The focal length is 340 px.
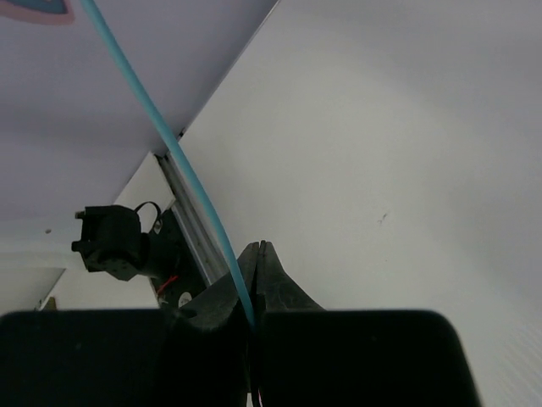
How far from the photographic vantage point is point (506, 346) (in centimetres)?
24.0

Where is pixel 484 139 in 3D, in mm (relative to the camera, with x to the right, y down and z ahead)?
(187, -59, 293)

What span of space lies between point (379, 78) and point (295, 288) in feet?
1.186

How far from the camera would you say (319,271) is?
0.361m

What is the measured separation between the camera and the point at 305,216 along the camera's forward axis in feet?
1.301

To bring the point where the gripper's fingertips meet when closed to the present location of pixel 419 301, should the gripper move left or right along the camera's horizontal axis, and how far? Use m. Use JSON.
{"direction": "right", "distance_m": 0.132}

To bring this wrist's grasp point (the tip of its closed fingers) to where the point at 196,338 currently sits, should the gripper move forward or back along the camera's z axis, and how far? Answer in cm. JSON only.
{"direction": "back", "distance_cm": 10.7}

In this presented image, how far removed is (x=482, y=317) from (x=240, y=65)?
526mm

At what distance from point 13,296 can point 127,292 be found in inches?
17.09

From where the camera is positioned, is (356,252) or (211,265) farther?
(211,265)

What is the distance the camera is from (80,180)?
0.685 m

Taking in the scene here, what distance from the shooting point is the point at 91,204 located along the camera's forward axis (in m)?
0.728

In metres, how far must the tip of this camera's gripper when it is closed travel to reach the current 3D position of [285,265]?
0.250

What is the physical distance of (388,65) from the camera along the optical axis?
38.6 centimetres

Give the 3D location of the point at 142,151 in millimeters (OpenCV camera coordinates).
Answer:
(-276, -116, 708)

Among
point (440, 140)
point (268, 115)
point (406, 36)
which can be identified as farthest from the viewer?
point (268, 115)

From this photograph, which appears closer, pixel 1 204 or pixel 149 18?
pixel 149 18

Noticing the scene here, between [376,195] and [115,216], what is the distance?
32.8 centimetres

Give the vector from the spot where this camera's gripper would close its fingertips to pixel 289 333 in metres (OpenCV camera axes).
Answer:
(0.007, -0.007, -0.117)

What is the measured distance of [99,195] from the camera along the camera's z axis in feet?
2.376

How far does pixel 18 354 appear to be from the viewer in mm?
31

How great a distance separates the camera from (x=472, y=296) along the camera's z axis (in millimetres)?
263

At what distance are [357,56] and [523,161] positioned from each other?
236mm

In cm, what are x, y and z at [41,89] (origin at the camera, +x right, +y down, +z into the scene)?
(-39.3, -19.8, 56.1)

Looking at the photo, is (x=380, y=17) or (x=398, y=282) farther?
(x=380, y=17)

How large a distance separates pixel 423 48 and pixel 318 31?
0.179m

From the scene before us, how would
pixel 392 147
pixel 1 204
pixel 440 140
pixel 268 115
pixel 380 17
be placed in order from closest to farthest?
pixel 440 140 → pixel 392 147 → pixel 380 17 → pixel 268 115 → pixel 1 204
